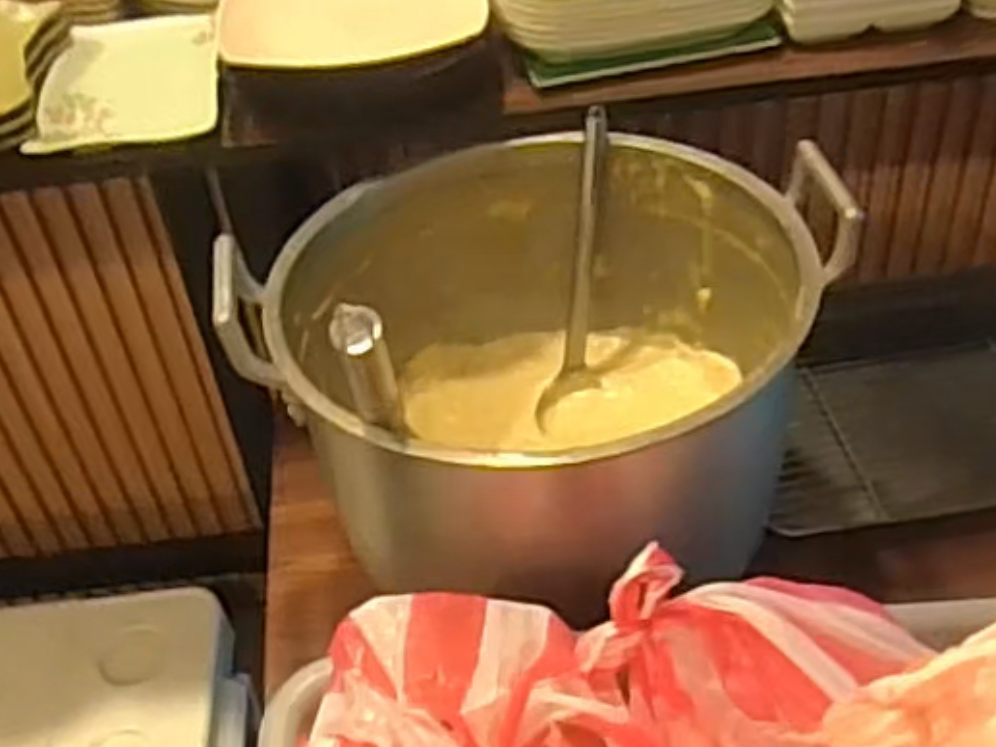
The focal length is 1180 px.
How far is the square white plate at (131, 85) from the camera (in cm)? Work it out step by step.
Opposite edges: (38, 97), (220, 77)
Real size: about 15.1 cm
Size in pixels = sqrt((220 - 38)^2 + (97 - 77)^2) = 183 px
Depth = focal length * real size / size in pixels = 1180 * 15.1 / 183 = 97.4 cm
